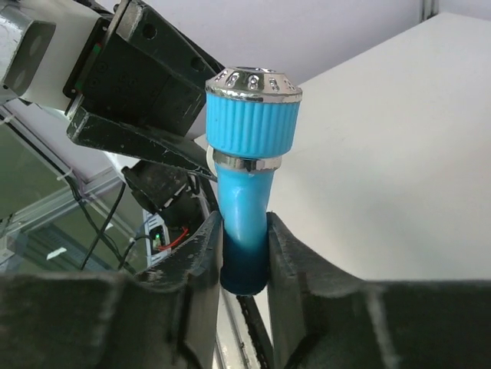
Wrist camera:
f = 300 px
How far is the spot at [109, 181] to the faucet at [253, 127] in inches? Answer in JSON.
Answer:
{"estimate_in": 28.8}
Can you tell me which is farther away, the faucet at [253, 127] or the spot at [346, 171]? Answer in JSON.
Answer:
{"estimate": "spot at [346, 171]"}
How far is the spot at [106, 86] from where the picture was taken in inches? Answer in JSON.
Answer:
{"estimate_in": 6.9}
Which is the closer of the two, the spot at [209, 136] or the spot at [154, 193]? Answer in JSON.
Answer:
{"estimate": "spot at [209, 136]"}
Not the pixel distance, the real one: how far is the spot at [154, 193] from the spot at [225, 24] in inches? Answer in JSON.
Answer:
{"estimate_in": 17.5}
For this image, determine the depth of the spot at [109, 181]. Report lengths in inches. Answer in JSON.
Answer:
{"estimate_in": 29.4}
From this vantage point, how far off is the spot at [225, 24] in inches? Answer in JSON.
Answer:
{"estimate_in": 26.4}
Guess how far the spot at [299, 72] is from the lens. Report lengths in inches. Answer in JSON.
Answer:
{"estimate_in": 31.2}
